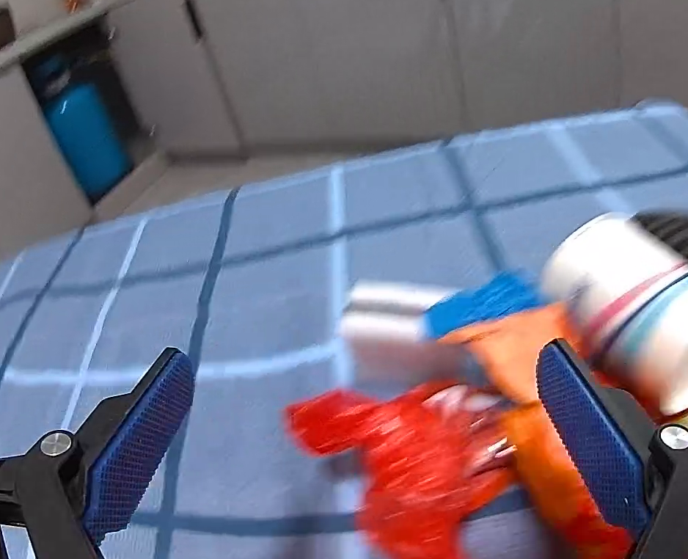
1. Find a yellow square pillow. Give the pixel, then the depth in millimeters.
I don't see the yellow square pillow anywhere in the frame.
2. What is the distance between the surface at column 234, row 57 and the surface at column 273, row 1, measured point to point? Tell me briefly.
They're about 260 millimetres apart.
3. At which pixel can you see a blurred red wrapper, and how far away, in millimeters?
column 409, row 476, 157 millimetres
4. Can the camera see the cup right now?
Yes
